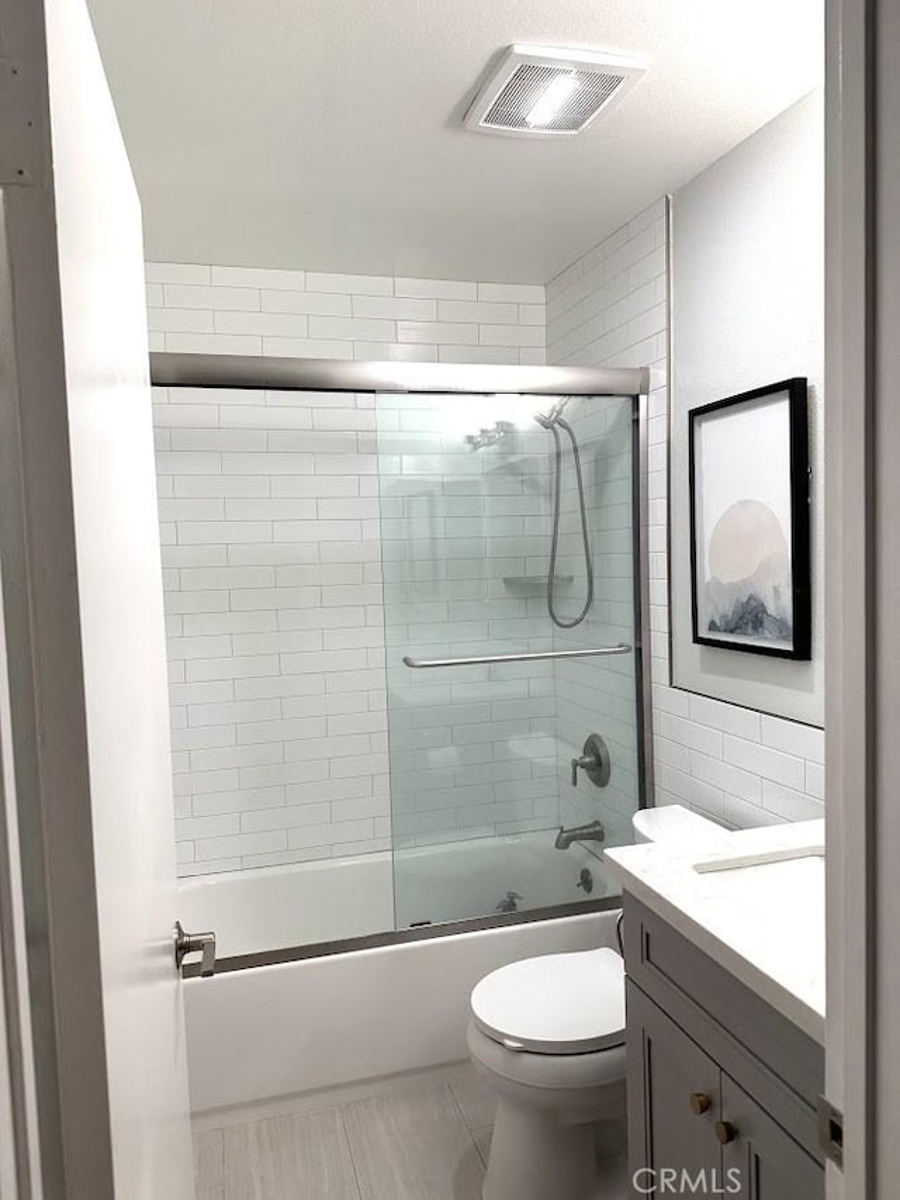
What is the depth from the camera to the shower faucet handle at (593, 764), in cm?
259.0
